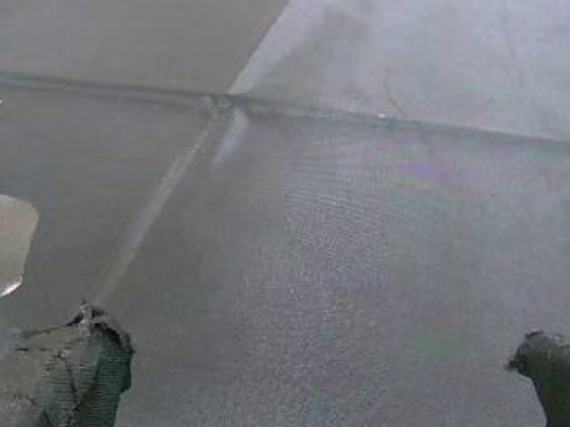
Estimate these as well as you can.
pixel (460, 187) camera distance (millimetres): 201
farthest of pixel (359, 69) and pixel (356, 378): pixel (359, 69)
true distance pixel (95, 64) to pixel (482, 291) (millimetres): 175
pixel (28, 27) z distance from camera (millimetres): 286
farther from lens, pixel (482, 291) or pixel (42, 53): pixel (42, 53)
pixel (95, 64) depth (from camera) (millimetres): 260
